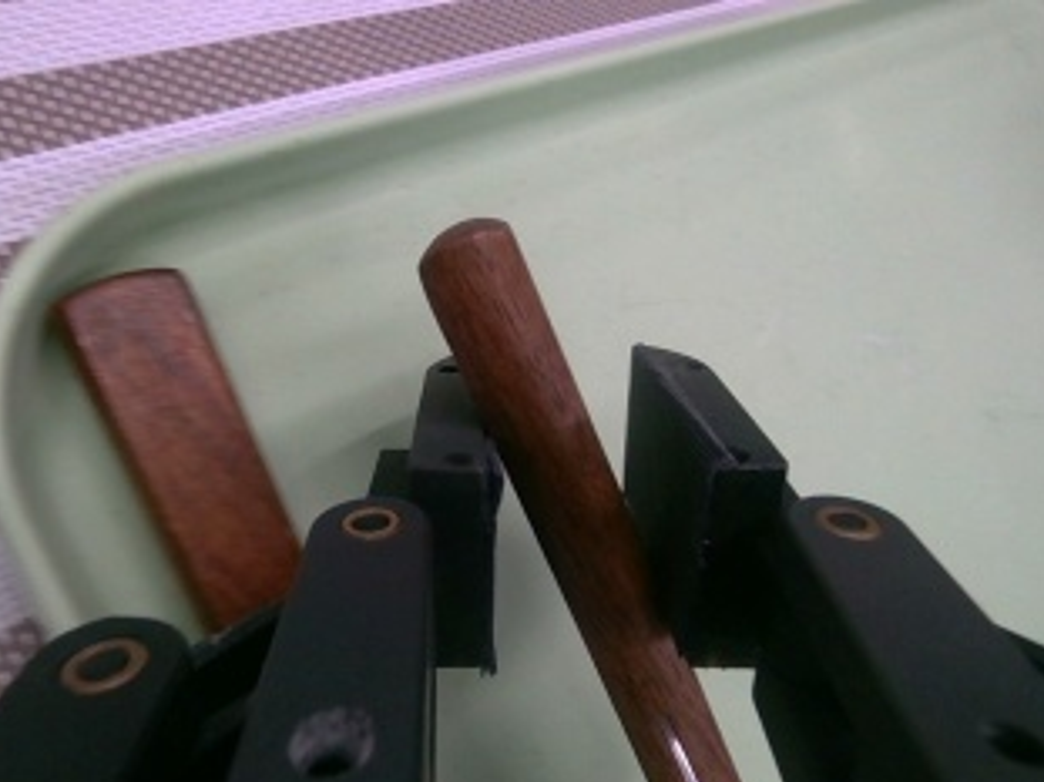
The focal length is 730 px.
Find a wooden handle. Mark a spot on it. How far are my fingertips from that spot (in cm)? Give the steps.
Where the fingertips would meet: at (552, 416), depth ≈ 11.2 cm
Wooden handle: at (488, 310), depth ≈ 7.8 cm
Ahead = object depth - fingertip depth = 7.8 - 11.2 = -3.4 cm
Right of the fingertips ≈ -1.0 cm
Down from the fingertips ≈ -1.2 cm
Distance = sqrt(ahead^2 + right^2 + down^2) = sqrt((-3.4)^2 + (-1.0)^2 + (-1.2)^2) = 3.7 cm
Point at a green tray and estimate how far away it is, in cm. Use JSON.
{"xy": [850, 196], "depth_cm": 18.7}
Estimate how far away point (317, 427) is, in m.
0.109
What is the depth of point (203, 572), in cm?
8.7
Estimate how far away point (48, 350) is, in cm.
8.9
